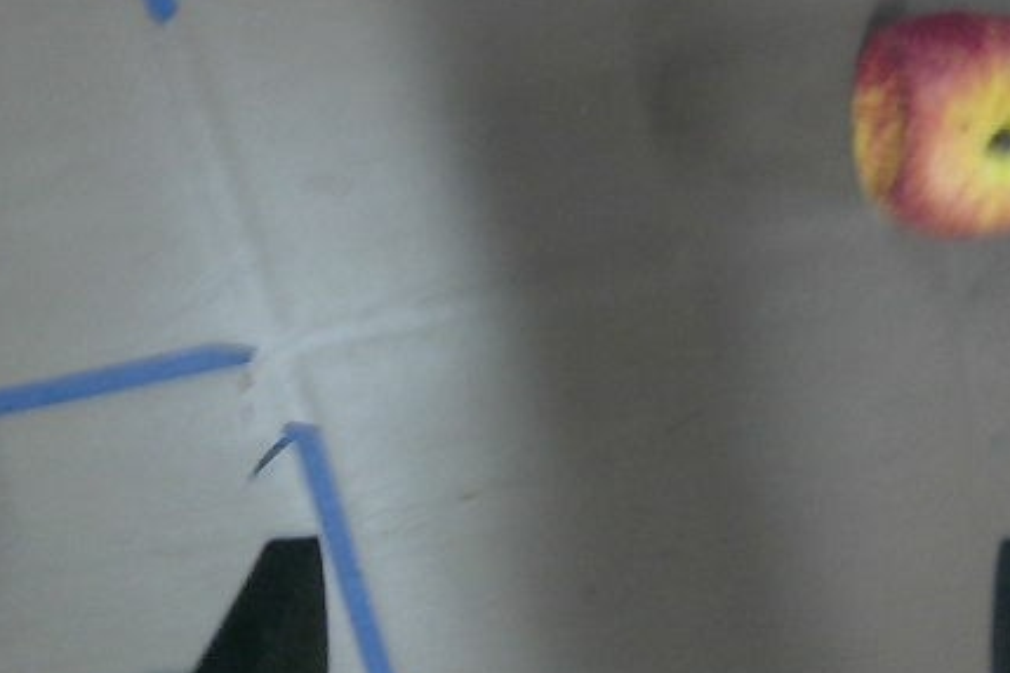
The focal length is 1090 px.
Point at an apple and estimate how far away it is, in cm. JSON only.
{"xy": [975, 114], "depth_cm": 30.2}
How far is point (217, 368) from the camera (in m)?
0.381
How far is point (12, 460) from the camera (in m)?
0.388
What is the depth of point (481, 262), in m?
0.373
